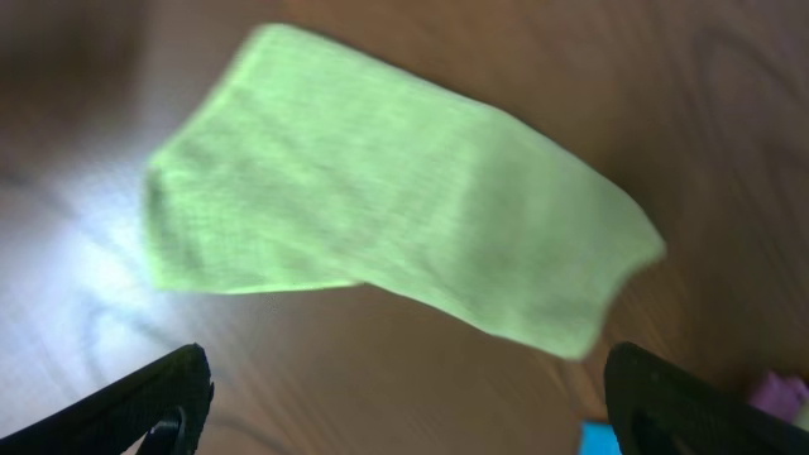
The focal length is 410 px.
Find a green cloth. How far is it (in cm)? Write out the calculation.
Position in the image: (341, 177)
Endpoints: (165, 146), (654, 230)
Apparent size = √((654 - 165)² + (230 - 146)²) = 496 px
Actual size ≈ 35.4 cm
Depth = focal length × actual size / apparent size = 410 × 35.4 / 496 = 29.3 cm
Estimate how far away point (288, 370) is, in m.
0.285
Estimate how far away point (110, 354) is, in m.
0.271
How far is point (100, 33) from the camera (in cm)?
25.4
